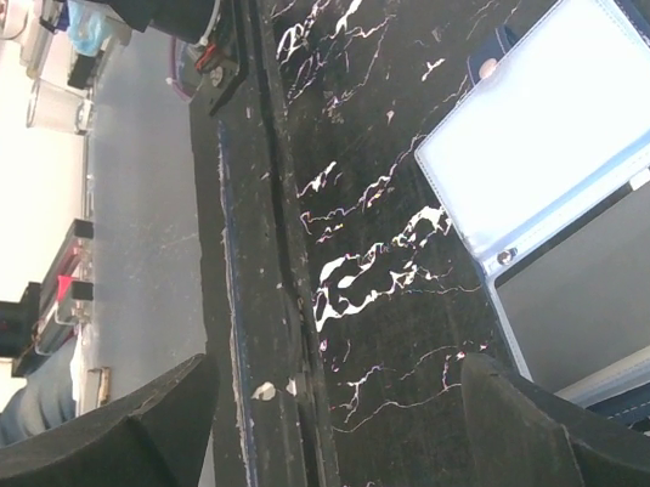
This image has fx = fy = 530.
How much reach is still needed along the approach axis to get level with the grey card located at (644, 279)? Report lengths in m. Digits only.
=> 0.032
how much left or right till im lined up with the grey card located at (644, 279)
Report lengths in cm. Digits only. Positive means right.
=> 10.0
